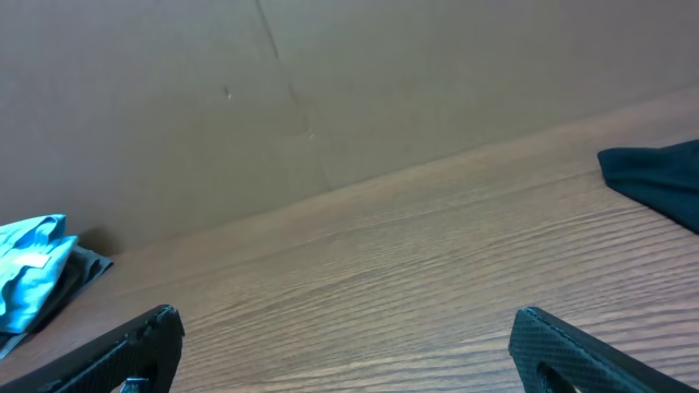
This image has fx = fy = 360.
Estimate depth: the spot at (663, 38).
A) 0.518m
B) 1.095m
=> A)
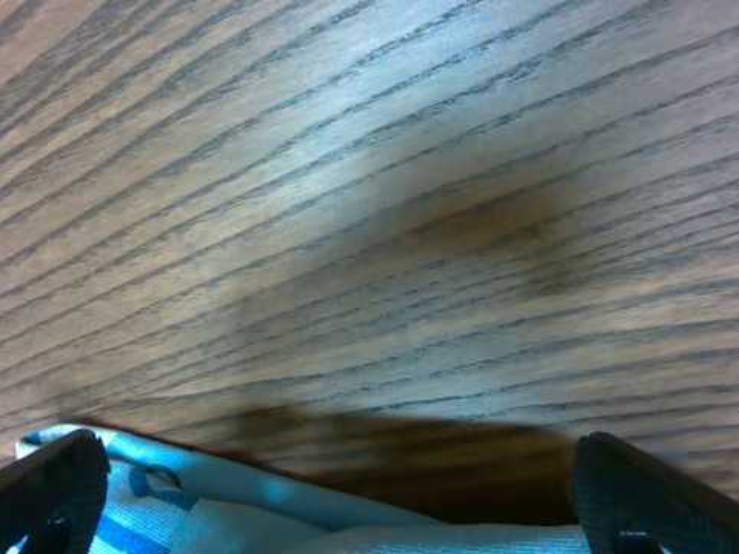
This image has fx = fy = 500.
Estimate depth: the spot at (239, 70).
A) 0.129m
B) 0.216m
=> A)
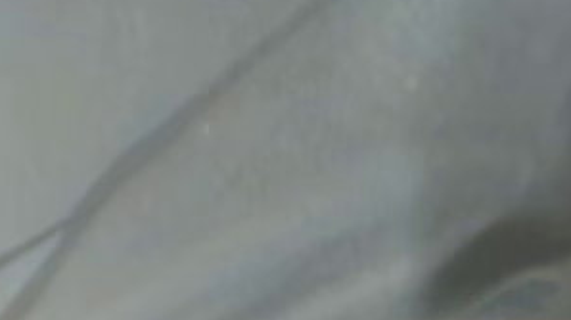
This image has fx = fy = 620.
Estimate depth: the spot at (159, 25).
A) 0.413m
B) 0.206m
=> B)
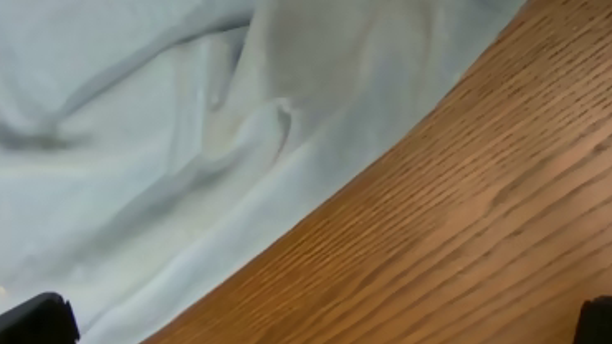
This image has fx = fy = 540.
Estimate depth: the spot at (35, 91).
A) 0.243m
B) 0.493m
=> A)
